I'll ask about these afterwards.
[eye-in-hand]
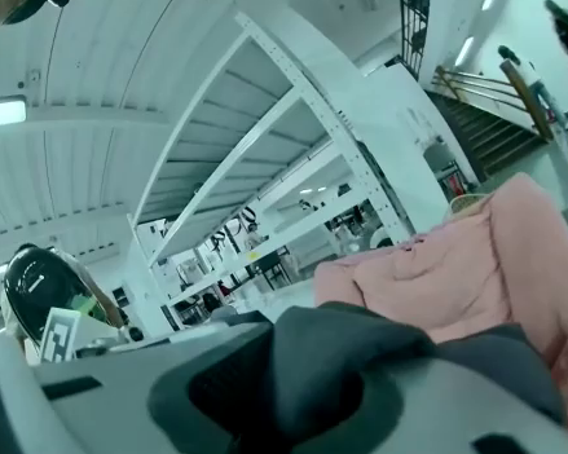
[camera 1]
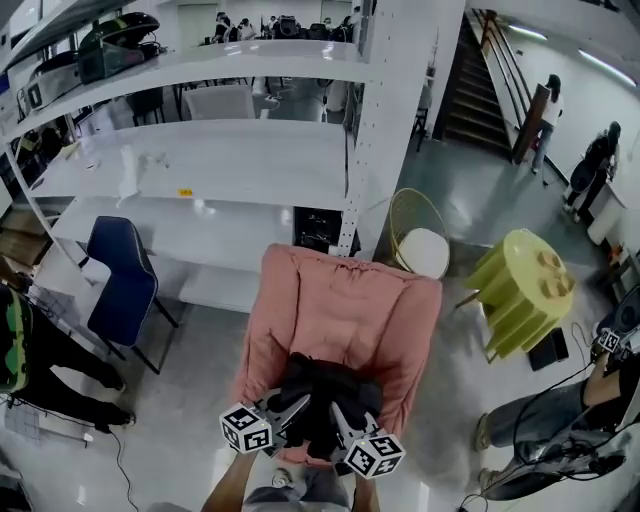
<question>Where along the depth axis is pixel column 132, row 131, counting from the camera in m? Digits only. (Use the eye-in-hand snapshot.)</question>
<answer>1.8</answer>
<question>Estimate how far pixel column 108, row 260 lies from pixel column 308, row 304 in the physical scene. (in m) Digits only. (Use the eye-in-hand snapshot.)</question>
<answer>4.9</answer>
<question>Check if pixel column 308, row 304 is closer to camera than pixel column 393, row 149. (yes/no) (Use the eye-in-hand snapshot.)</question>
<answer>no</answer>
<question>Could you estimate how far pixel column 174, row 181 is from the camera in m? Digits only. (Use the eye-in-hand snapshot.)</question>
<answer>1.4</answer>
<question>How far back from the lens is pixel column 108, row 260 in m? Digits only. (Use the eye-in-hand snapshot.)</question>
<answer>3.6</answer>
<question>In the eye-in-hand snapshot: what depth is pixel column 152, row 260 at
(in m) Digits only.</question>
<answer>1.6</answer>
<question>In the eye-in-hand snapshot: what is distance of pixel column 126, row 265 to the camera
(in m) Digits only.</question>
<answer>3.9</answer>
